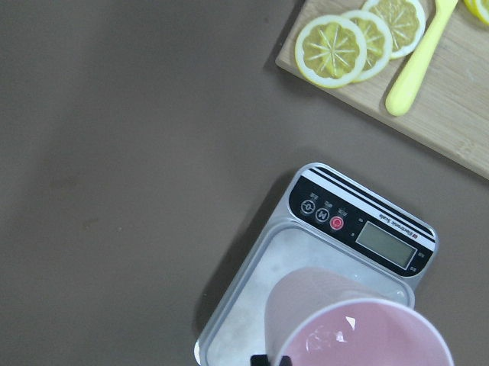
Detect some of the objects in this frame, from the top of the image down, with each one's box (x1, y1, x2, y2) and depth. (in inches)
wooden cutting board: [276, 0, 489, 178], 12.4 in
yellow plastic utensil: [386, 0, 458, 116], 11.8 in
lemon slice: [362, 0, 426, 59], 11.8 in
lemon slice: [342, 10, 393, 82], 11.5 in
lemon slice: [295, 15, 367, 88], 11.5 in
silver electronic scale: [194, 163, 439, 366], 11.9 in

